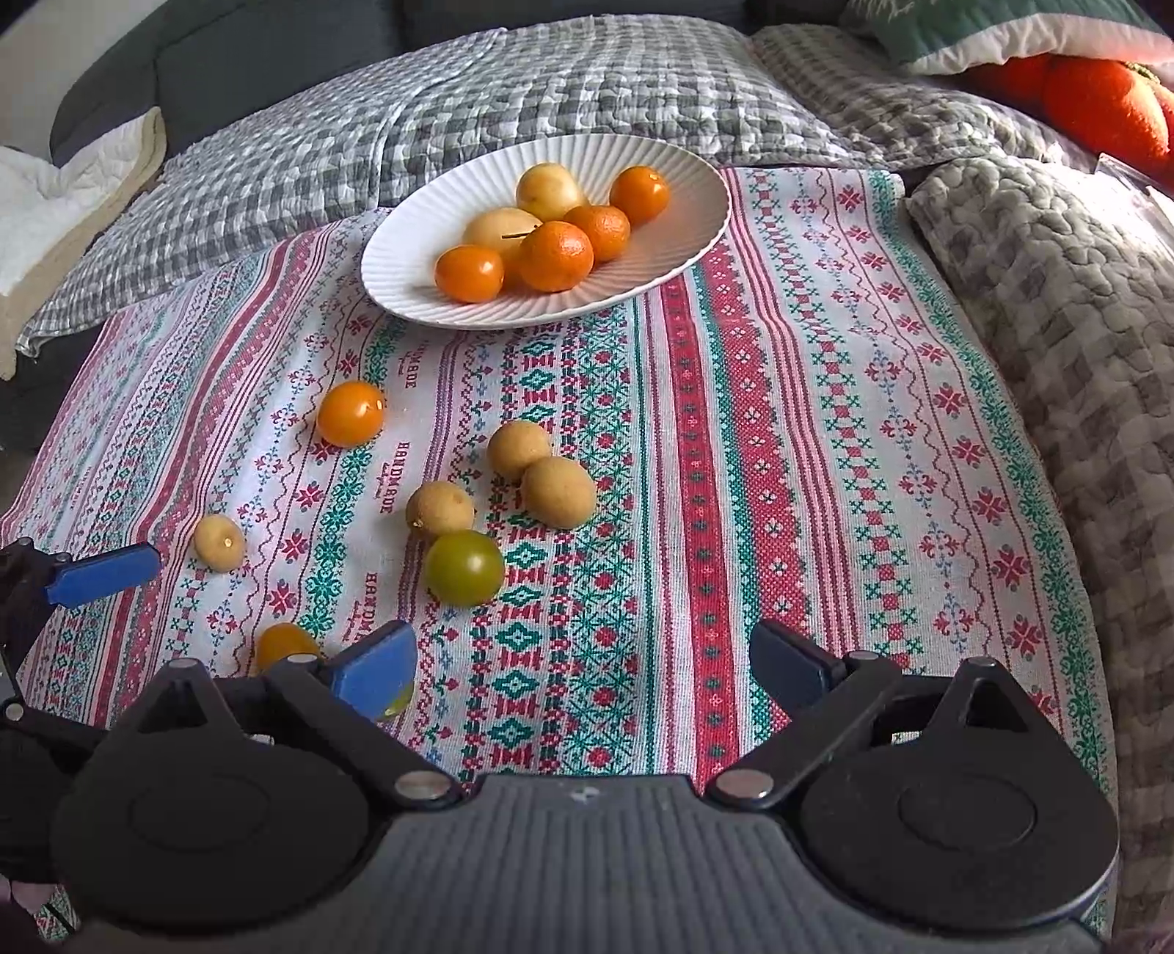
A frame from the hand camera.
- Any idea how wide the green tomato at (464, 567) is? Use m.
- 0.030 m
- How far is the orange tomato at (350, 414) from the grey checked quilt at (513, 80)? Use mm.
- 363 mm
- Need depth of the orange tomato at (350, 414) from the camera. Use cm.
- 24.1 cm
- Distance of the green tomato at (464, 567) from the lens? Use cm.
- 18.6 cm
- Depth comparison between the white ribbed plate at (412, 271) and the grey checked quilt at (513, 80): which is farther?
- the grey checked quilt
